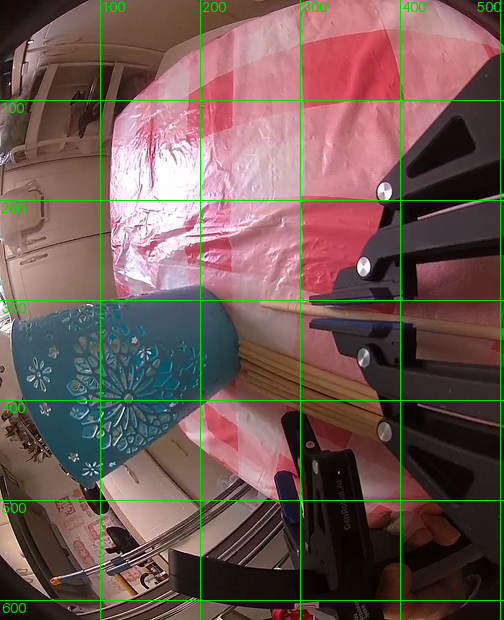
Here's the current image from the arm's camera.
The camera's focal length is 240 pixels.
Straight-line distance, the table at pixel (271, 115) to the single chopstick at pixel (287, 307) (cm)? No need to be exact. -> 12
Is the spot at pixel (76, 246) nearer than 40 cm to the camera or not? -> no
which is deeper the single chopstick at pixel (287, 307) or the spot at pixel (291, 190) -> single chopstick at pixel (287, 307)
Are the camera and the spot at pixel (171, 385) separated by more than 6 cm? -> yes
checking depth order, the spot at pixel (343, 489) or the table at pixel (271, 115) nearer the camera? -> spot at pixel (343, 489)
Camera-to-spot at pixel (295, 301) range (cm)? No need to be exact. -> 14
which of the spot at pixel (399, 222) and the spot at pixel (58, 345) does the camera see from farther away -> spot at pixel (58, 345)
